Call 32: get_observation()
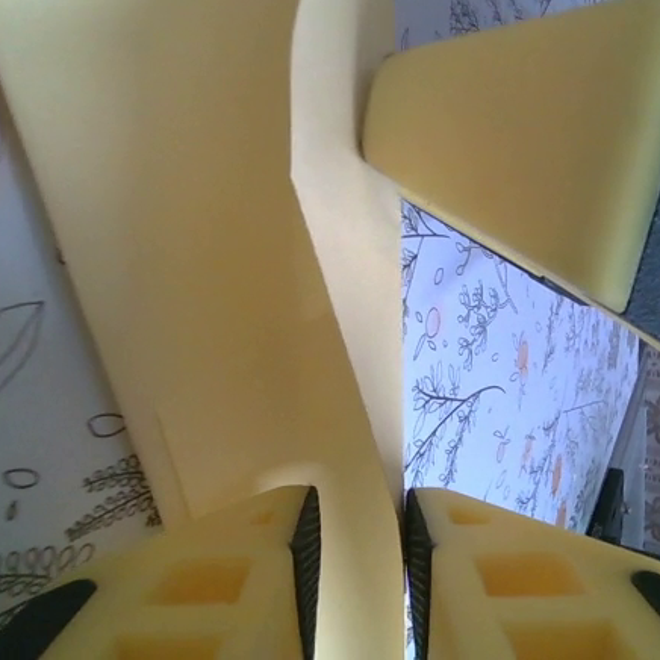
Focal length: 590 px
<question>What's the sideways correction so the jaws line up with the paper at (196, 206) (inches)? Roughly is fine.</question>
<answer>Left: 1 inch.</answer>
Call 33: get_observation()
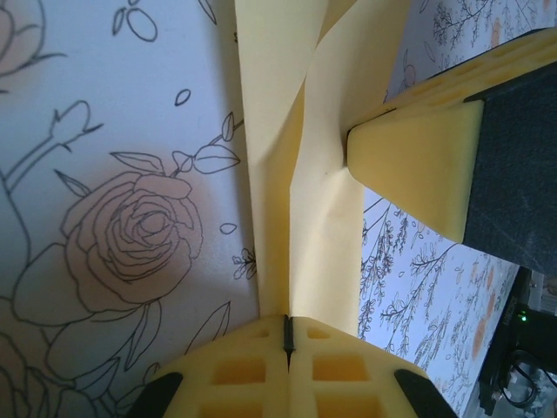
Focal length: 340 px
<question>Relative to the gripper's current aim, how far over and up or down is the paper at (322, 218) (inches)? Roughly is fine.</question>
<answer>Right: 0 inches, up: 1 inch.</answer>
